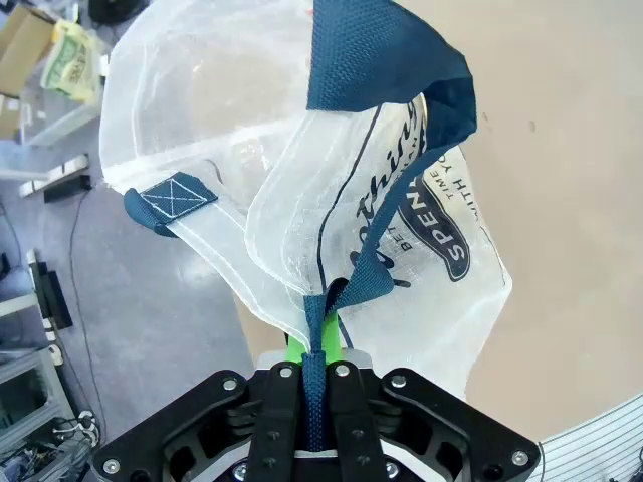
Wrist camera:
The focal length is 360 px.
The nearer to the camera, of point (x=84, y=140) and point (x=102, y=434), is point (x=84, y=140).
The direct distance between point (x=598, y=279) and point (x=102, y=434) works out to 95.7 inches.
The vector from point (x=84, y=140) to point (x=60, y=331) has a length of 41.9 inches.
